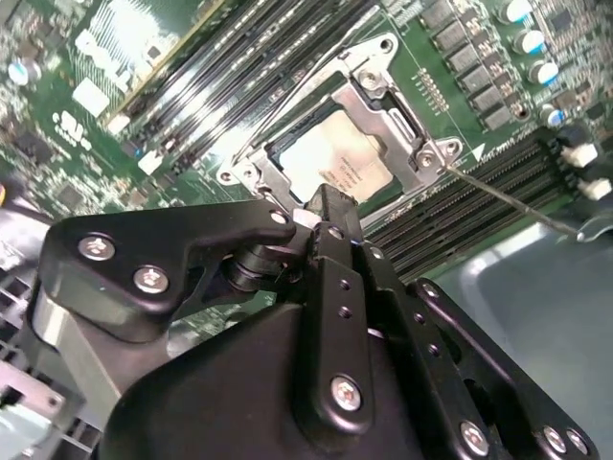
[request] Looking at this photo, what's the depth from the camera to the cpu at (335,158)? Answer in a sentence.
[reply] The depth of the cpu at (335,158) is 6.9 inches.
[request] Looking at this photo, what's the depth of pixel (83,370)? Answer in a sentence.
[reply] The depth of pixel (83,370) is 2.6 inches.
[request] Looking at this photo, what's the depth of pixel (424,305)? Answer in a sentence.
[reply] The depth of pixel (424,305) is 4.4 inches.
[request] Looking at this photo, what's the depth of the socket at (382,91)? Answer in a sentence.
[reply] The depth of the socket at (382,91) is 6.5 inches.
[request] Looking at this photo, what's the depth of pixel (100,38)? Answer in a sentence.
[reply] The depth of pixel (100,38) is 6.3 inches.
